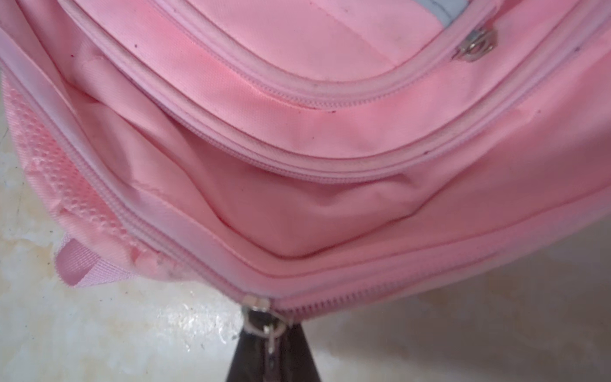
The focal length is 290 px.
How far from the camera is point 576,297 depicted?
0.145 metres

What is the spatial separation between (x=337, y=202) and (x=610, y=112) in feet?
0.306

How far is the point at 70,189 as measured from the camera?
0.105 meters

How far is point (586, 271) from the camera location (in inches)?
5.70

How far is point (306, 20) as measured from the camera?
0.336 feet

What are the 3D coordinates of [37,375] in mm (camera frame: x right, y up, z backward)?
(-164, -106, -164)

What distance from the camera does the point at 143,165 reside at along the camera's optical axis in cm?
9.9

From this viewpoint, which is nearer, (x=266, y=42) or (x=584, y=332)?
(x=266, y=42)

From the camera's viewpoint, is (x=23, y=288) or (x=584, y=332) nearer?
(x=584, y=332)

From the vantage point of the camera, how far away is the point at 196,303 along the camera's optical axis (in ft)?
0.519

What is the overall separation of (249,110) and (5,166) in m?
0.194

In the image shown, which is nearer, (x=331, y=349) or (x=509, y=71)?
(x=509, y=71)

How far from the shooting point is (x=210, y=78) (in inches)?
4.23

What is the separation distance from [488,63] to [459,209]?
0.047m

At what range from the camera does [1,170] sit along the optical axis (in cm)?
17.2

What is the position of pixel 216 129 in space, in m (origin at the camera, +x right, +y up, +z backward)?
(-0.035, 0.022, -0.108)

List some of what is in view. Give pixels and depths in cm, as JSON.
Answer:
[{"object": "pink backpack", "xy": [299, 28], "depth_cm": 10.2}]

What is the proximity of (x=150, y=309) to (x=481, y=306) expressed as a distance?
0.549 ft
